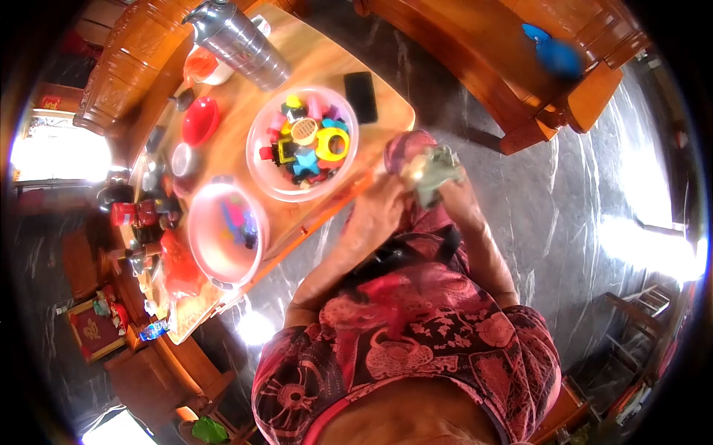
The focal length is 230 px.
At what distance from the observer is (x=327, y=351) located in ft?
0.785

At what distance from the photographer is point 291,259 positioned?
4.036 ft

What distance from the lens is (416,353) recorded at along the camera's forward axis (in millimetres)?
201

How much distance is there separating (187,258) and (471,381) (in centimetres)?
92.7

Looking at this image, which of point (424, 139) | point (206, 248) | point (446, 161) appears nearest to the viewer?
point (446, 161)

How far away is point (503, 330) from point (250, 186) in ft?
2.178

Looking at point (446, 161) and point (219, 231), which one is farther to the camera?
point (219, 231)

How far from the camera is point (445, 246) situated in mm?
403

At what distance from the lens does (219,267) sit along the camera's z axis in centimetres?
60.0

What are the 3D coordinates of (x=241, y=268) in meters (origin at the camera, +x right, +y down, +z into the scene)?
(-0.351, 0.139, 0.629)

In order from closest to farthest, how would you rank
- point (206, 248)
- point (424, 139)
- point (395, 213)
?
point (395, 213) → point (424, 139) → point (206, 248)

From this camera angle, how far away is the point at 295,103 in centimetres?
49.8

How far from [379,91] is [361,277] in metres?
0.468

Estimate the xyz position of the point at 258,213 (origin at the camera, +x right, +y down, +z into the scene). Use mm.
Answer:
(-236, -22, 517)

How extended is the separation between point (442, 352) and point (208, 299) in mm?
826

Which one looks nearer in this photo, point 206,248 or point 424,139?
point 424,139

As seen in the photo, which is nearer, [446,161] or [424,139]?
[446,161]

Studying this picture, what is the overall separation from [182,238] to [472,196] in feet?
3.059

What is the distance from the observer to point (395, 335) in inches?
9.13

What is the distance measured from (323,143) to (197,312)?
32.63 inches

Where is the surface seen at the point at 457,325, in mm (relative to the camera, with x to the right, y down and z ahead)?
(123, 125, 238)

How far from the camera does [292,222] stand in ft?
1.974

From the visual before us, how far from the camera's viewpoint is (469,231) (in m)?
0.317
